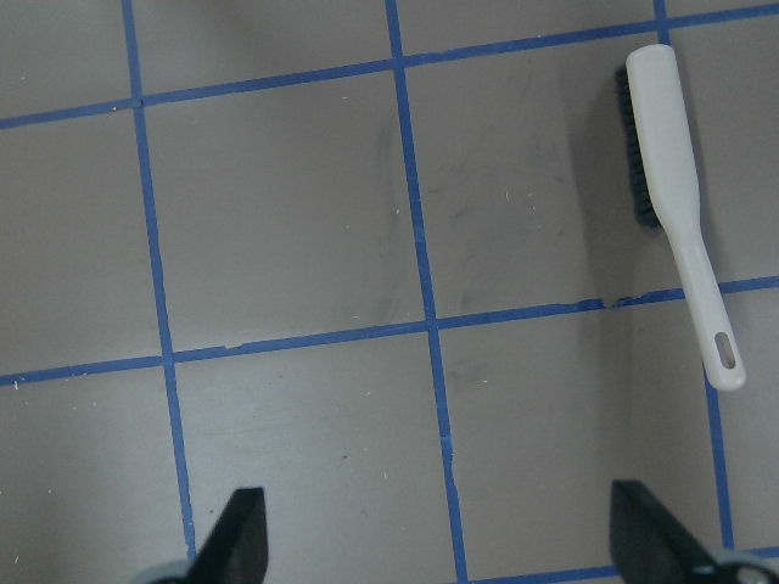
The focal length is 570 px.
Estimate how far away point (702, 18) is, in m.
0.495
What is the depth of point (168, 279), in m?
0.518
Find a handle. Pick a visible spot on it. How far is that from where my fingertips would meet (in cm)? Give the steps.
Where the fingertips would meet: pixel (433, 497), depth ≈ 16.0 cm
Handle: pixel (723, 364), depth ≈ 41.7 cm
Forward = object depth - fingertip depth = 41.7 - 16.0 = 25.7 cm
Right of the fingertips ≈ 23.4 cm
Down from the fingertips ≈ -0.6 cm
Distance = √(forward² + right² + down²) = √(25.7² + 23.4² + (-0.6)²) = 34.8 cm
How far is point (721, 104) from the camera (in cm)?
49.6
